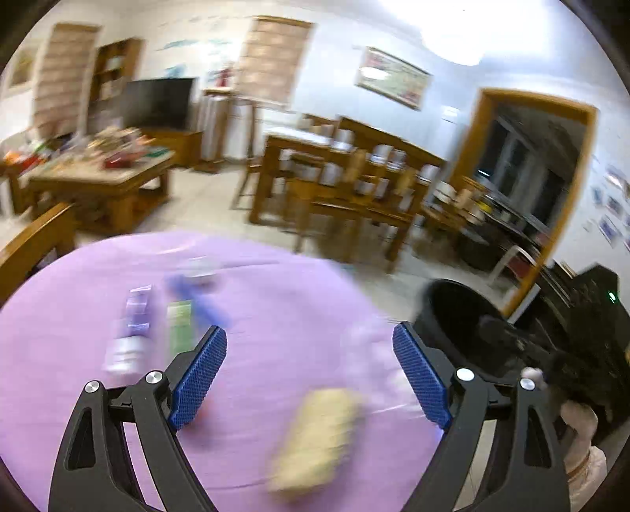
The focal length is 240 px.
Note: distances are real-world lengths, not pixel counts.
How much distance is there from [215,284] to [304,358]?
0.14 metres

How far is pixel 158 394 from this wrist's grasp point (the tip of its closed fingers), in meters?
0.09

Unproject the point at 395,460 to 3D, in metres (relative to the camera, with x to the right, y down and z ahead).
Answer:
(0.079, 0.181, 0.161)

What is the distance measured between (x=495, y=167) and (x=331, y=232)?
142.01 inches

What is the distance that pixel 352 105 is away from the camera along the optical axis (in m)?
2.84

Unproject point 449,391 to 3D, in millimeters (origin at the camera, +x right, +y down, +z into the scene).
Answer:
(46, 42, 64)

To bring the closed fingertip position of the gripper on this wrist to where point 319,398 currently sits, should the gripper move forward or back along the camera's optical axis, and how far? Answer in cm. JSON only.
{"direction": "forward", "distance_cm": 7.4}

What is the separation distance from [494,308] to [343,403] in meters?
0.47

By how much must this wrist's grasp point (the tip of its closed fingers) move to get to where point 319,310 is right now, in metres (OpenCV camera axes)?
(0.013, 0.023, 0.175)

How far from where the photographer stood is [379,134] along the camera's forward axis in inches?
47.08

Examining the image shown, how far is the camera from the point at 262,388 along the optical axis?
0.658 feet

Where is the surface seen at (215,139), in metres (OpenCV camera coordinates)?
(-1.224, -1.637, 2.720)

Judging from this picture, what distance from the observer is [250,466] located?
0.14m

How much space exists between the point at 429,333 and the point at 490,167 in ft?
14.93

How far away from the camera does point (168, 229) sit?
5.229ft

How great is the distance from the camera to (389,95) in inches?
107.26

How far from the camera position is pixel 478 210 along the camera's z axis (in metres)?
2.32

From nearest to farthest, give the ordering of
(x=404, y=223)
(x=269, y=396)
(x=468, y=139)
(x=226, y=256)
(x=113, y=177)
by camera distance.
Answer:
(x=269, y=396), (x=226, y=256), (x=113, y=177), (x=404, y=223), (x=468, y=139)

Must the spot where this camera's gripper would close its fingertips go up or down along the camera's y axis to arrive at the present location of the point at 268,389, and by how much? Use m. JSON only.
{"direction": "down", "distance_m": 0.080}

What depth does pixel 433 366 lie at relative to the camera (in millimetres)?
75

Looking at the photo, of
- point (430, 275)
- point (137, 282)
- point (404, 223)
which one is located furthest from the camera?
point (430, 275)

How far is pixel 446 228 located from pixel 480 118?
2.12 m

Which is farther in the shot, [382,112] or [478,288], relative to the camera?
[382,112]

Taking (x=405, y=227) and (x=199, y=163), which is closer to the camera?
(x=405, y=227)

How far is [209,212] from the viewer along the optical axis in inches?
77.25

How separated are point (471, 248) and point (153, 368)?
334.1 centimetres

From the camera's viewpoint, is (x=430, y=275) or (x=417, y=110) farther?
(x=417, y=110)
